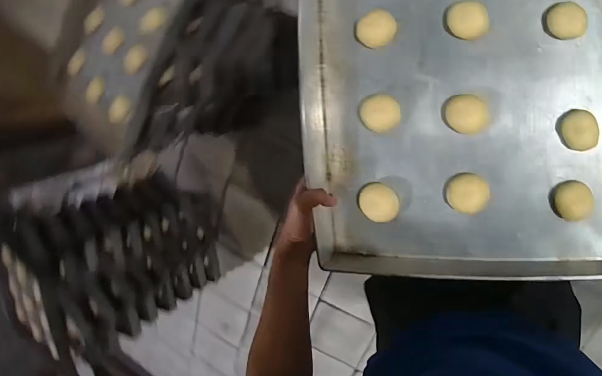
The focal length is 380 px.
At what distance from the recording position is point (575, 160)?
0.410m

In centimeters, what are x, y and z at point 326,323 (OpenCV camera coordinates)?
(9.2, 62.3, 168.7)

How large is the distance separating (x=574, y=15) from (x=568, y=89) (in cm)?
10.5

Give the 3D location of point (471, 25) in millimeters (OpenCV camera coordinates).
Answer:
(212, -215, 429)

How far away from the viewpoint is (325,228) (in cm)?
57.9

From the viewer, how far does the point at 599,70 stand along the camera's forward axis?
369 mm

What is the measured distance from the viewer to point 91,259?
115.1 centimetres

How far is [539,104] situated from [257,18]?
0.907 metres

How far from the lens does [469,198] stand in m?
0.473

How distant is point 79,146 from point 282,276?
0.941m

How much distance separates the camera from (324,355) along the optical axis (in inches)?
68.91

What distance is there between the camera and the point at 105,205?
1389 mm

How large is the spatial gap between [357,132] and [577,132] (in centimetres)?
30.2

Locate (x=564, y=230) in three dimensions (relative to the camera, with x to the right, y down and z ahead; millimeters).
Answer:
(359, 64, 435)

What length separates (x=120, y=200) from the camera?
58.73 inches

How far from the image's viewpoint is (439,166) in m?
0.503
